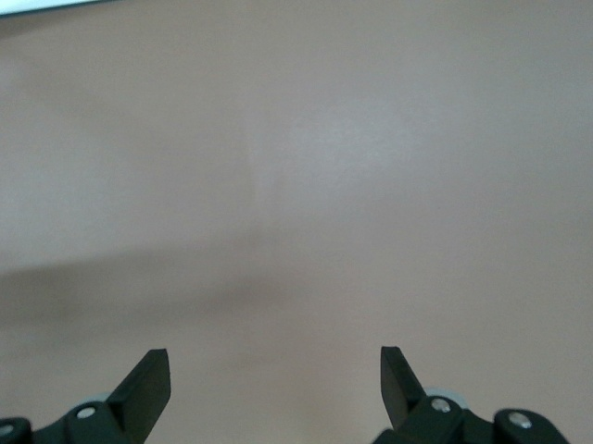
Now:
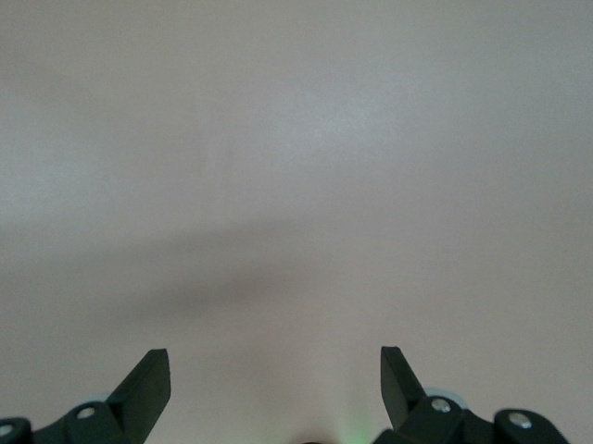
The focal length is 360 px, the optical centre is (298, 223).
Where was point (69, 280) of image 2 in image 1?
[118, 305]
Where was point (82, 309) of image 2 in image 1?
[130, 333]
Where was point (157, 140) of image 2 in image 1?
[209, 169]
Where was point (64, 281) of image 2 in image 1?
[113, 306]
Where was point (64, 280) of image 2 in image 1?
[113, 305]
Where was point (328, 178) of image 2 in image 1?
[374, 207]
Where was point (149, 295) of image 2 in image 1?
[196, 321]
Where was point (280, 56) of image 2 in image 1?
[329, 90]
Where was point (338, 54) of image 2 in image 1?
[386, 88]
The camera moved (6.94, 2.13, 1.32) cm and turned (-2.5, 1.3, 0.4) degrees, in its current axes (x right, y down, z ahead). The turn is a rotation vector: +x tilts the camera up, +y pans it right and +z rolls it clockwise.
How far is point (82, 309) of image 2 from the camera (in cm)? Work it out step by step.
Match in image 1: (130, 333)
Lens distortion: small
Without the rotation = (130, 333) rotated by (2.5, -1.3, -0.4) degrees = (123, 318)
Disparity in x = 123 − 82 = 41 px
Pixels from centre = 123 − 298 = -175 px
Depth = (focal length × move right − pixels from centre × move ahead) / disparity = (360 × 6.94 − (-175) × 1.32) / 41 = (2498.4 − (-231)) / 41 = 2729.4 / 41 = 66.6 cm
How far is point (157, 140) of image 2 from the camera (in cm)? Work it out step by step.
Match in image 1: (209, 169)
Lens distortion: small
Without the rotation = (209, 169) rotated by (2.5, -1.3, -0.4) degrees = (199, 153)
Disparity in x = 199 − 157 = 42 px
Pixels from centre = 199 − 298 = -99 px
Depth = (focal length × move right − pixels from centre × move ahead) / disparity = (360 × 6.94 − (-99) × 1.32) / 42 = (2498.4 − (-130.68)) / 42 = 2629.08 / 42 = 62.6 cm
